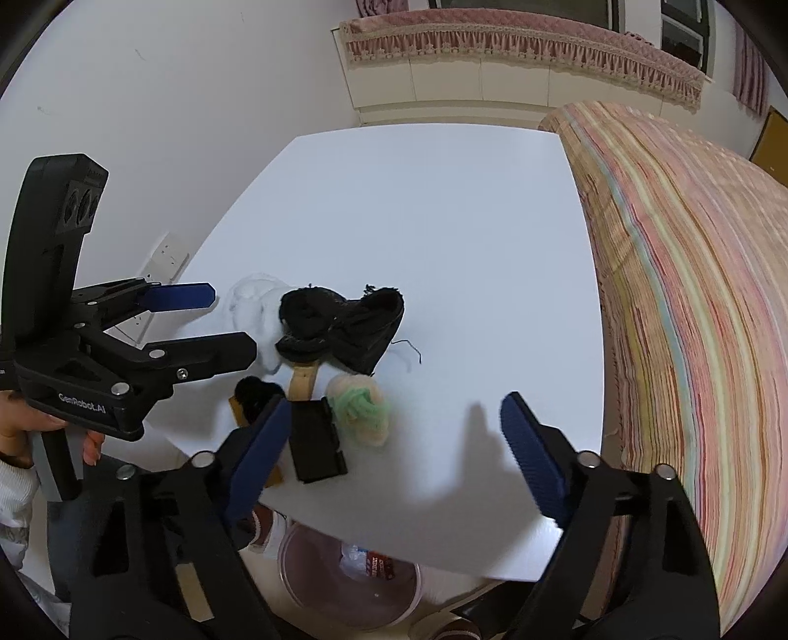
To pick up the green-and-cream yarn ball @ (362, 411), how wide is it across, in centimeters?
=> roughly 2.7 centimeters
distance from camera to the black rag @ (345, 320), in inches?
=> About 5.4 inches from the camera.
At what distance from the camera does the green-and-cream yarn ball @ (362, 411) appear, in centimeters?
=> Its depth is about 13.1 centimeters.
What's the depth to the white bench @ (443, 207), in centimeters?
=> Roughly 21.6 centimeters.
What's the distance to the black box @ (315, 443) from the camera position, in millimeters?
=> The camera is 134 millimeters from the black box @ (315, 443).
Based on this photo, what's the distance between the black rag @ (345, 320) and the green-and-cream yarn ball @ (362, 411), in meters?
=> approx 0.042 meters
